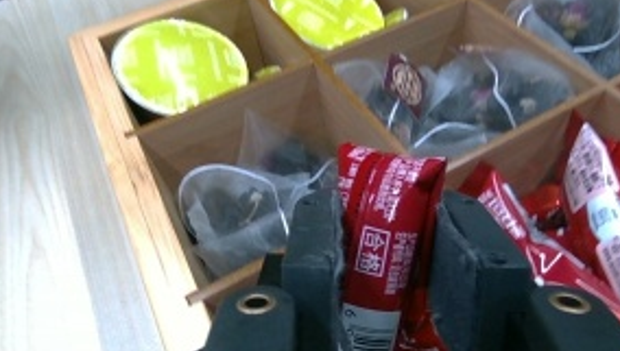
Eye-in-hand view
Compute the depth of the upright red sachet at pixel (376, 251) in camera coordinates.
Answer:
Roughly 8.8 centimeters from the viewpoint.
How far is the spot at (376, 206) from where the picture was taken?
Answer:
8.7 centimeters.
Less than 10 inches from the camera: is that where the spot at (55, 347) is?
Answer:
Yes.
